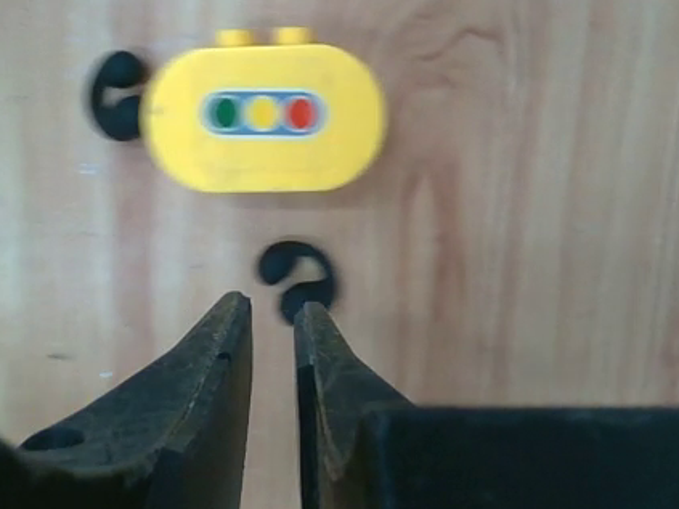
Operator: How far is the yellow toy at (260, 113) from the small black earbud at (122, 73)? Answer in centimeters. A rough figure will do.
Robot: 5 cm.
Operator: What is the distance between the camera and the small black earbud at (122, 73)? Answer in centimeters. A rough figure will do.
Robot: 20 cm.
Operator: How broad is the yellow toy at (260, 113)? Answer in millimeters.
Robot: 38 mm.
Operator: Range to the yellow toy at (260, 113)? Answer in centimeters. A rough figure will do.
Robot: 18 cm.
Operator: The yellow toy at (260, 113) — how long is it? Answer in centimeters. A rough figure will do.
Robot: 6 cm.
